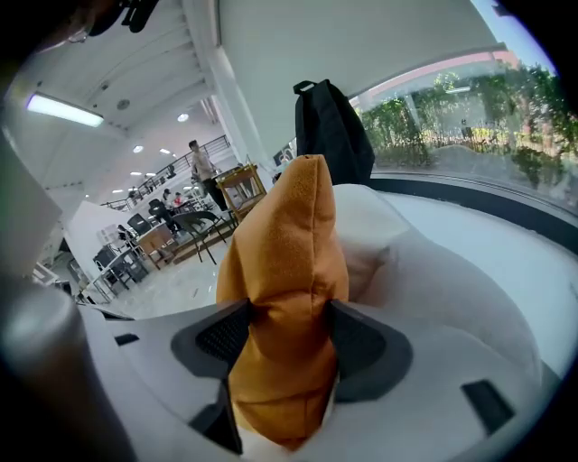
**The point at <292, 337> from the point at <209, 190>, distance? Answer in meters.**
2.951 meters

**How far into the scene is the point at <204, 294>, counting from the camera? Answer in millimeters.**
973 millimeters

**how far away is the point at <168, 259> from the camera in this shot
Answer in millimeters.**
2194 millimeters

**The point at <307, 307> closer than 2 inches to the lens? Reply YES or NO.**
NO

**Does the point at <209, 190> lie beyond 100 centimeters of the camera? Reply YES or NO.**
YES

